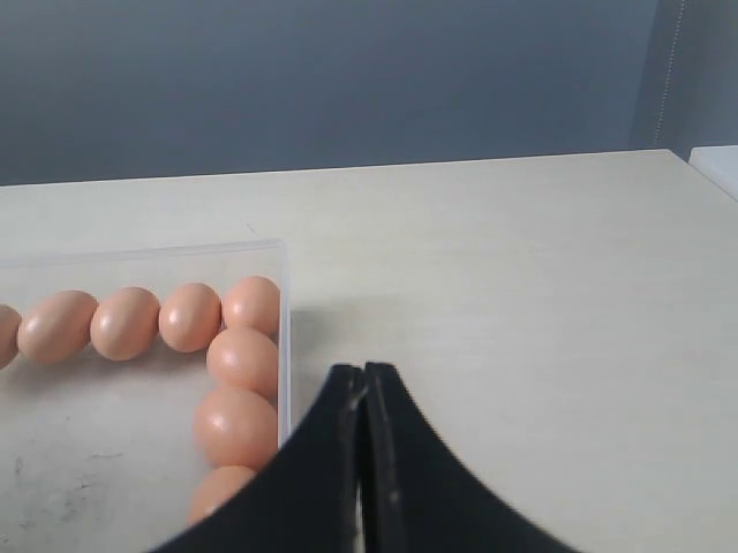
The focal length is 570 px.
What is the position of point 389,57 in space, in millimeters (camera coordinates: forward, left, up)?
(871, -33, 301)

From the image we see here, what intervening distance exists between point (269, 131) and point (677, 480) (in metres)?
0.791

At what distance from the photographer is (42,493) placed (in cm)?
29.3

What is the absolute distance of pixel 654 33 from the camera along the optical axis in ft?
2.773

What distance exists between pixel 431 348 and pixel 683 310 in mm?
176

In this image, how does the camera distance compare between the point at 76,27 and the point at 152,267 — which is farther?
the point at 76,27

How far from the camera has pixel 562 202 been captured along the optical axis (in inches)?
20.88

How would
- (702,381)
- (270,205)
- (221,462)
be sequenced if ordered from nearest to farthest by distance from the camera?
(221,462) → (702,381) → (270,205)

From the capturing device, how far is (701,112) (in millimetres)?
791

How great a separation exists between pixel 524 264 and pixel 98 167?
0.781 metres

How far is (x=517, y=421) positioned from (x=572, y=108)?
2.389 feet

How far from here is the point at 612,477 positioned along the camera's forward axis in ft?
0.941

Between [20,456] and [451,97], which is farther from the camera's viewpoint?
[451,97]

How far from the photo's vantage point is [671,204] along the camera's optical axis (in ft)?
1.690

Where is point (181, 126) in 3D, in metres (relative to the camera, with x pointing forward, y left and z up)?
(0.929, 0.302, 0.208)

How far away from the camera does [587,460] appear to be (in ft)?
0.971

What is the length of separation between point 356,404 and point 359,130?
2.871ft

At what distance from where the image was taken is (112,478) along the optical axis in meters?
0.298

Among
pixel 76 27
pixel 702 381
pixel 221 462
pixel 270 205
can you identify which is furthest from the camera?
pixel 76 27

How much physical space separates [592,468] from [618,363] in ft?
0.276

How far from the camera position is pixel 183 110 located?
913mm

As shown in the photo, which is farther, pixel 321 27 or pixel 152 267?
pixel 321 27

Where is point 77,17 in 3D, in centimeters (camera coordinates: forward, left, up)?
(81.1, 40.9, 33.4)
